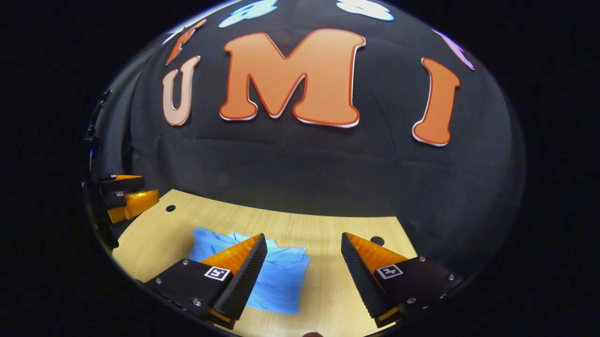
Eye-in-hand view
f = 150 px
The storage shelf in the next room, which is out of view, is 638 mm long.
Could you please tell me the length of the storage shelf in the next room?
638 mm
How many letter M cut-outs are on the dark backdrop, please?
One
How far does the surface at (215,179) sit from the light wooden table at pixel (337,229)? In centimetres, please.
46.7
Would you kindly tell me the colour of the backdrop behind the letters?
The backdrop is black.
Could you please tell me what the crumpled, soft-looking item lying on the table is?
It appears to be a piece of cloth.
